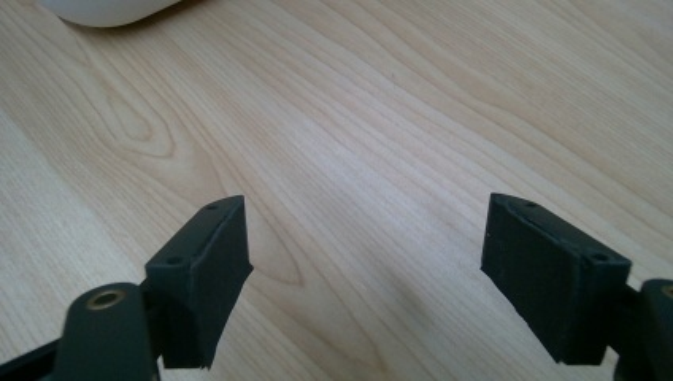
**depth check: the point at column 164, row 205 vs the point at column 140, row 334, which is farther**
The point at column 164, row 205

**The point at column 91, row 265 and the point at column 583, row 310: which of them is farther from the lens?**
The point at column 91, row 265

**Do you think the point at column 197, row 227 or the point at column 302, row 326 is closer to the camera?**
The point at column 197, row 227

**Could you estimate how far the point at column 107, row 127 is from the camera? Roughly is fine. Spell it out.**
One hundred forty-eight millimetres

